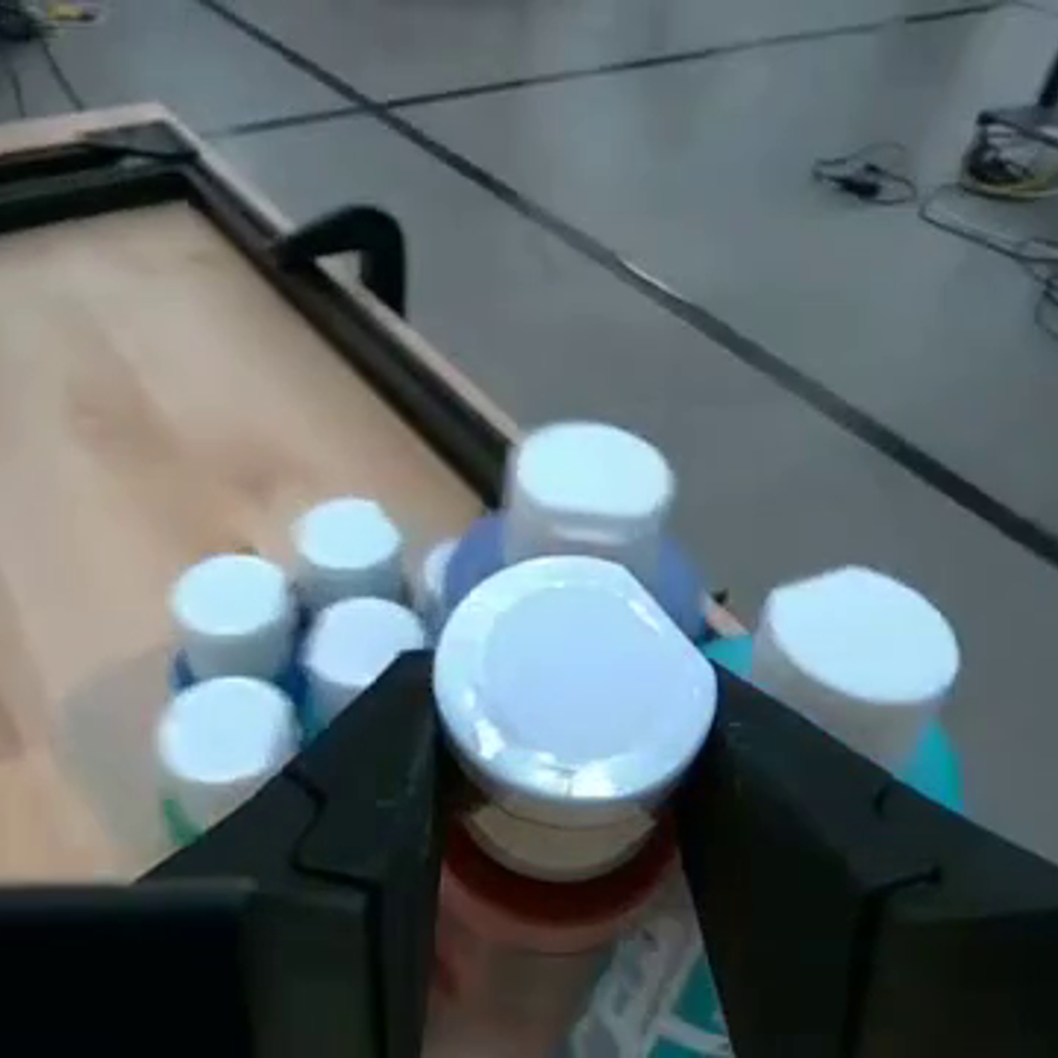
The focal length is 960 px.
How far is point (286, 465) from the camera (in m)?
0.419
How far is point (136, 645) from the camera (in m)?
0.341
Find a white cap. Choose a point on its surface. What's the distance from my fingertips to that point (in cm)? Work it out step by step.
Where the fingertips would meet: pixel (564, 699), depth ~ 10.9 cm
White cap: pixel (859, 648), depth ~ 13.5 cm
Forward = object depth - fingertip depth = 13.5 - 10.9 = 2.6 cm
Right of the fingertips ~ 4.4 cm
Down from the fingertips ~ -0.3 cm
Straight-line distance = sqrt(forward**2 + right**2 + down**2) = sqrt(2.6**2 + 4.4**2 + (-0.3)**2) = 5.1 cm
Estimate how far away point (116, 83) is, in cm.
326.5
